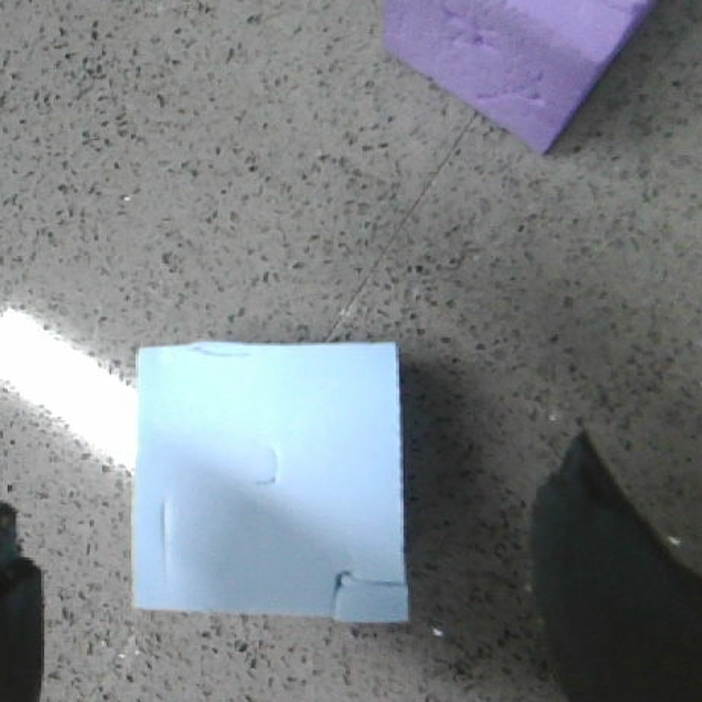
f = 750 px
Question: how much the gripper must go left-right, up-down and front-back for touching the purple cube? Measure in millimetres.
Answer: right 60 / up 72 / forward 102

